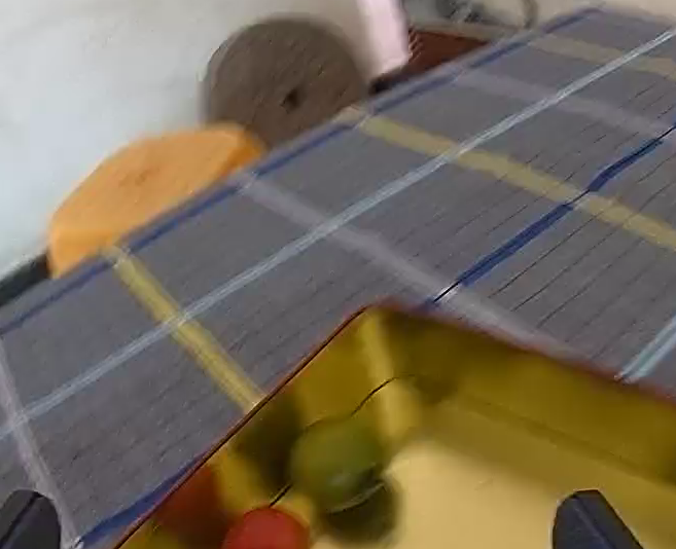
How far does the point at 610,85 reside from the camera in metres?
0.46

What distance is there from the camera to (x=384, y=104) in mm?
519

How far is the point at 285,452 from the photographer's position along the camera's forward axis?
236 millimetres

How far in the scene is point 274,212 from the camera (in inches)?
16.53

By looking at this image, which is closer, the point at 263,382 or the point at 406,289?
the point at 263,382

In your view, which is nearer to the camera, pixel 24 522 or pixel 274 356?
pixel 24 522

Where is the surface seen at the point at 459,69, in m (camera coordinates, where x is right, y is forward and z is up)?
(0.110, 0.544, 0.186)

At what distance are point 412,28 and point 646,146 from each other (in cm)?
145.1

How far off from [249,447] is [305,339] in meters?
0.10

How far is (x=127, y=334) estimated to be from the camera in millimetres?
353

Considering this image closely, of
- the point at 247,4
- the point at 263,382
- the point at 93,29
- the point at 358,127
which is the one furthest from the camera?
the point at 247,4

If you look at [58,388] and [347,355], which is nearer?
[347,355]

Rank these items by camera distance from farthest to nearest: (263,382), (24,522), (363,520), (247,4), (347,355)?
(247,4), (263,382), (347,355), (363,520), (24,522)

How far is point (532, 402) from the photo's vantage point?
0.22 meters

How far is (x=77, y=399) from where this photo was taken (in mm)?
319

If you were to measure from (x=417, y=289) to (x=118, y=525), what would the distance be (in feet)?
0.61

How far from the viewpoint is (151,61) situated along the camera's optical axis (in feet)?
4.92

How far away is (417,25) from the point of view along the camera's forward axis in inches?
65.88

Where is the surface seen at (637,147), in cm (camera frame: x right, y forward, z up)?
(20.0, 38.4, 8.7)

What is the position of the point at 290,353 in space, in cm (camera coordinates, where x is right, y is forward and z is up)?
(-2.3, 31.0, -3.9)

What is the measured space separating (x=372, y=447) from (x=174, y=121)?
1525 millimetres

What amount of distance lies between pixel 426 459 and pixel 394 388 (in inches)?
1.45

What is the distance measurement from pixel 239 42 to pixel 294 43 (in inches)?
5.98
